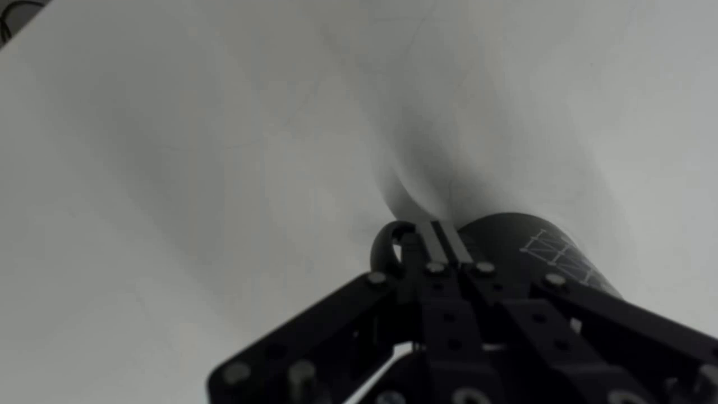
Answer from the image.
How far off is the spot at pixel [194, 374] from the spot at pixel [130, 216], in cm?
I get 12.3 centimetres.

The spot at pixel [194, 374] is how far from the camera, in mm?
The camera is 298 millimetres from the spot at pixel [194, 374].

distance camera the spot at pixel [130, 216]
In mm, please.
Depth: 265 millimetres.

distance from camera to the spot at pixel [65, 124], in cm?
About 25.1 centimetres.

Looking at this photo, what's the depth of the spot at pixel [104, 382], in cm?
I'd say 31.4 centimetres.

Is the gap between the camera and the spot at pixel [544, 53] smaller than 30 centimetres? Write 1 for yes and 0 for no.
1

